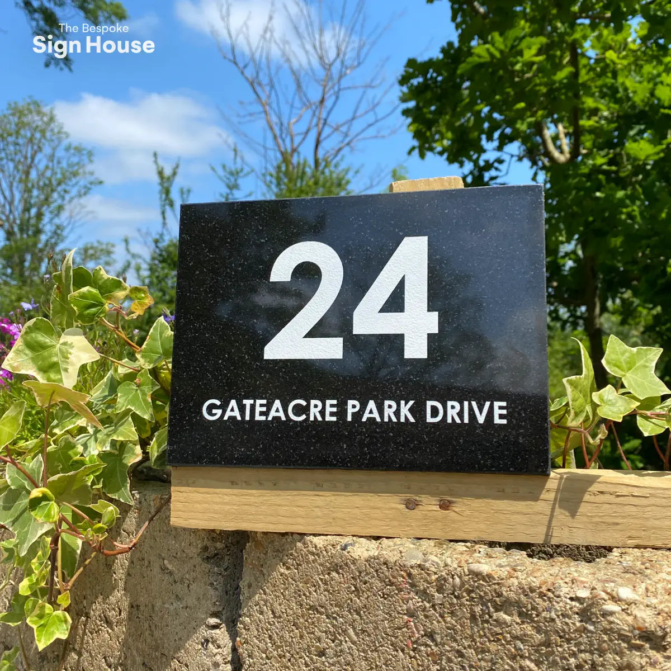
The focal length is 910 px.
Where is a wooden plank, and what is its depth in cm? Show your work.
Pixel: (426, 184)
Endpoints: (389, 187), (463, 182)
Size in pixels = √((463 - 389)² + (187 - 182)²) = 74 px
True size ≈ 4.3 cm
Depth = focal length × true size / size in pixels = 910 × 4.3 / 74 = 52.9 cm
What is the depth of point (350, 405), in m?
0.491
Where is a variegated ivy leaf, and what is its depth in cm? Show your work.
Pixel: (581, 392)
Endpoints: (578, 425), (581, 343)
Size in pixels = √((581 - 578)² + (425 - 343)²) = 82 px
True size ≈ 4.6 cm
Depth = focal length × true size / size in pixels = 910 × 4.6 / 82 = 51.0 cm
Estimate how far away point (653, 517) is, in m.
0.465
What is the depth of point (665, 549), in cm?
46.4
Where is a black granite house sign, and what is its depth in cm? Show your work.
Pixel: (364, 332)
Endpoints: (176, 341), (544, 325)
Size in pixels = √((544 - 176)² + (341 - 325)²) = 368 px
True size ≈ 20.1 cm
Depth = focal length × true size / size in pixels = 910 × 20.1 / 368 = 49.7 cm
